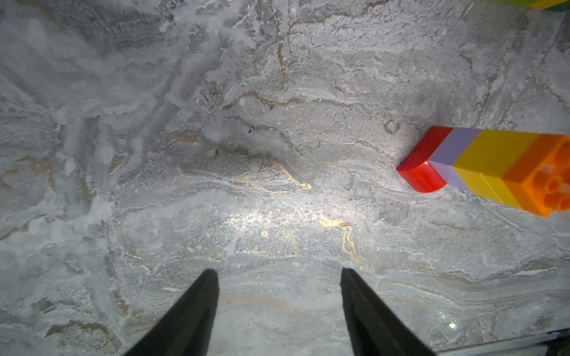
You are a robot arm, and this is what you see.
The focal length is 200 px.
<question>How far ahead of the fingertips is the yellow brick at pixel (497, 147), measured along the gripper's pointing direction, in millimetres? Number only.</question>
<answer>52</answer>
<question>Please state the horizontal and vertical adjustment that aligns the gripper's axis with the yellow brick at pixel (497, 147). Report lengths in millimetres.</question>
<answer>right: 133 and up: 44</answer>
